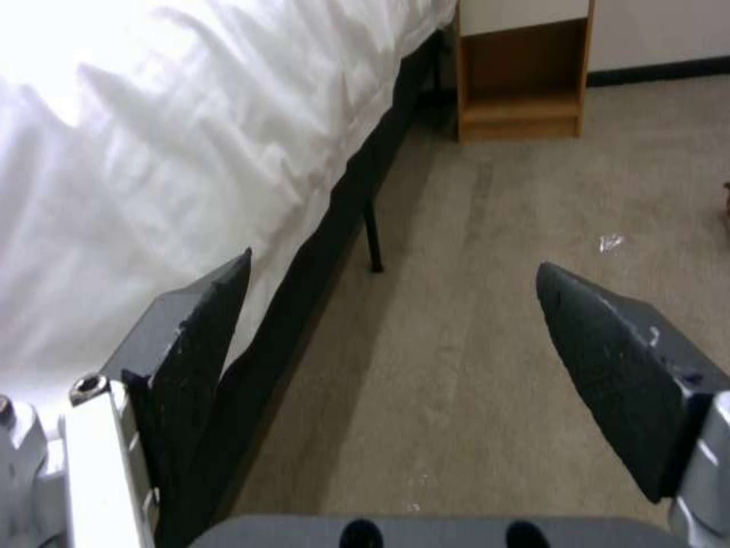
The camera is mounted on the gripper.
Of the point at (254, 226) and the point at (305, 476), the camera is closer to the point at (254, 226).
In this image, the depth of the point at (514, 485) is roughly 546 mm.
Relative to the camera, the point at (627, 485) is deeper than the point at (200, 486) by 155 mm.
